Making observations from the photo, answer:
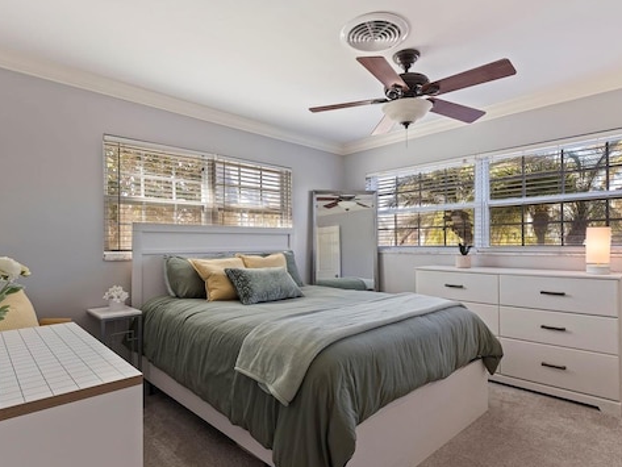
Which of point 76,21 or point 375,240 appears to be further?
point 375,240

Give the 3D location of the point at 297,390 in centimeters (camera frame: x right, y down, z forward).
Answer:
(-5, 65, 157)

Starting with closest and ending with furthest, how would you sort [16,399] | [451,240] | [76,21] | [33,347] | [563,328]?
[16,399]
[33,347]
[76,21]
[563,328]
[451,240]

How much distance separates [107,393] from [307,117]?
10.9 feet

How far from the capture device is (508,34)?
7.75ft

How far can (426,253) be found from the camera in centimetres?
412

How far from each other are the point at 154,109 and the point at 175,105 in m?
0.19

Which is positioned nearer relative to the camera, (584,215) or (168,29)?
(168,29)

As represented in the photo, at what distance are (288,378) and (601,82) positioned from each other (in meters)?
3.27

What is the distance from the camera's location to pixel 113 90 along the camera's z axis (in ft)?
10.4

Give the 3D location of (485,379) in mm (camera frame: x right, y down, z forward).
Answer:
(1209, 1008, 2582)

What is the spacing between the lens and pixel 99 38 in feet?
8.20

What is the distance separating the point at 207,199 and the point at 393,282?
2.26 m

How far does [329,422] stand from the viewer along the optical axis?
4.90ft

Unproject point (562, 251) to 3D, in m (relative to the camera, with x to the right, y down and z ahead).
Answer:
(2.14, 0.16, 3.20)

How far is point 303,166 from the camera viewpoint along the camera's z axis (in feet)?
15.2

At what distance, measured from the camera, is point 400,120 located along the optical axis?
2468mm

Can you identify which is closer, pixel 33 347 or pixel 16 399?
pixel 16 399

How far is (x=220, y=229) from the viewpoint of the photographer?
12.2 feet

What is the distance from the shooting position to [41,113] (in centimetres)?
287

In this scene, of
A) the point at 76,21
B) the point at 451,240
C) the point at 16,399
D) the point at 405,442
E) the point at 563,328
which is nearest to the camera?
the point at 16,399

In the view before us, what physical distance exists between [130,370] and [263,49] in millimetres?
2162

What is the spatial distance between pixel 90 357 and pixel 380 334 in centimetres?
124
